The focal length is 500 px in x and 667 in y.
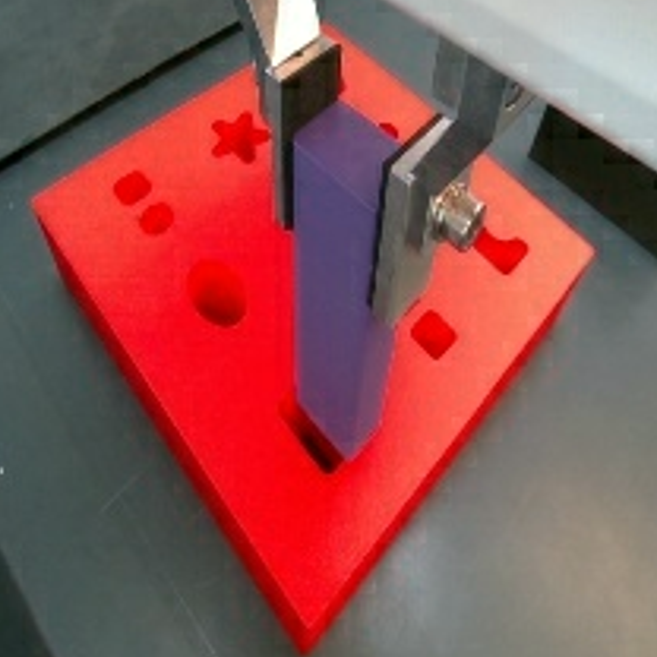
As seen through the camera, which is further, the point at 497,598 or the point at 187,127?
the point at 187,127

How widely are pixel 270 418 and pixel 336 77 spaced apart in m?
0.121

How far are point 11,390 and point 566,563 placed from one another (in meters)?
0.307

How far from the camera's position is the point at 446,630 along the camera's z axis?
0.767ft

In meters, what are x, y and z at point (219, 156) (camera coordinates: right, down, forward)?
(-0.068, -0.080, 0.308)

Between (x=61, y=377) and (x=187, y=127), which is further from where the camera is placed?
(x=187, y=127)

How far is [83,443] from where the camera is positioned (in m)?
0.259

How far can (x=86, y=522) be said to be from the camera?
24.1 cm

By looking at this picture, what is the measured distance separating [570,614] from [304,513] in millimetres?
143

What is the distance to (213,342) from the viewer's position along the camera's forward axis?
23.7cm

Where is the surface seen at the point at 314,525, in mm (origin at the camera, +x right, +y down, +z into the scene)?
(-6, 61, 201)

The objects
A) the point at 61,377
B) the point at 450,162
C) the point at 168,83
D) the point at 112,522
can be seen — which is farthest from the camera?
the point at 168,83

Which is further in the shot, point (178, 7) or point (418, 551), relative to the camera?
point (178, 7)

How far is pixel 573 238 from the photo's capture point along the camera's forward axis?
29.0 centimetres

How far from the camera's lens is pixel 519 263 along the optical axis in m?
0.277

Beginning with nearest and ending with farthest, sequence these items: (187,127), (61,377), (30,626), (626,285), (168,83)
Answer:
(30,626), (61,377), (187,127), (626,285), (168,83)

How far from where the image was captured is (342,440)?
0.191 m

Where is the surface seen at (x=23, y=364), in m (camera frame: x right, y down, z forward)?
(-0.175, 0.016, 0.277)

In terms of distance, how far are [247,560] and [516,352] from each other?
0.151 metres

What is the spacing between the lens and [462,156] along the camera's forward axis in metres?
0.109

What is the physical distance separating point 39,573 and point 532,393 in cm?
27.6

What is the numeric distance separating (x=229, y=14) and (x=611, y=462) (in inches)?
15.51

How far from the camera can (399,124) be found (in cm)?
32.3
